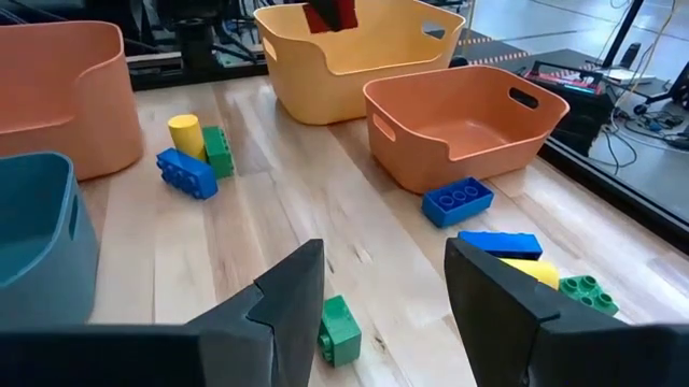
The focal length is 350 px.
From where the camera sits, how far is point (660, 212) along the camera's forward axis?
336 mm

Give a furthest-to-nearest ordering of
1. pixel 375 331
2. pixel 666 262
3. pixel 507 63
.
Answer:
pixel 507 63 > pixel 666 262 > pixel 375 331

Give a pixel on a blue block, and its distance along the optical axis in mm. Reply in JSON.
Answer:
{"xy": [458, 201], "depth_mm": 337}

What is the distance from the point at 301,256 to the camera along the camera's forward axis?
91 millimetres

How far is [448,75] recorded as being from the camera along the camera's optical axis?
44.4 cm

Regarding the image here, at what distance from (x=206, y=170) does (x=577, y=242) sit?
36.3 cm

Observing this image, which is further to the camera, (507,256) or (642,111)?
(642,111)

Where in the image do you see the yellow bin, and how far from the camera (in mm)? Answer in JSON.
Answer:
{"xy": [355, 54], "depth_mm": 606}

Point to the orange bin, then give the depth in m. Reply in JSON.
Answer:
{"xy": [463, 124], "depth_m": 0.487}

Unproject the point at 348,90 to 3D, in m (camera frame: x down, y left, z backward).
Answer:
(-0.135, 0.001, -0.448)

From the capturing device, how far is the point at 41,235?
0.987ft

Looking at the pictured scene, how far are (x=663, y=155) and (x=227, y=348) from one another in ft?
9.269

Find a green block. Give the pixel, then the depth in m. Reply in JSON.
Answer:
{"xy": [339, 327], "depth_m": 0.222}

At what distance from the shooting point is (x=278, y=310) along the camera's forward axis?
0.064 meters

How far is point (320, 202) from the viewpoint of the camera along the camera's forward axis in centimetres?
36.0

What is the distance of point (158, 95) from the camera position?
0.549 m

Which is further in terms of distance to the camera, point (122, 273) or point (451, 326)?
point (122, 273)

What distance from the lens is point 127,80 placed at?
36.5 cm

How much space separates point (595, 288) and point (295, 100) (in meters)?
0.377

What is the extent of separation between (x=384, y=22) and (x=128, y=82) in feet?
1.363

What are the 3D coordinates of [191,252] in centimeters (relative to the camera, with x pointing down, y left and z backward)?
(4.9, 13.8, -30.5)
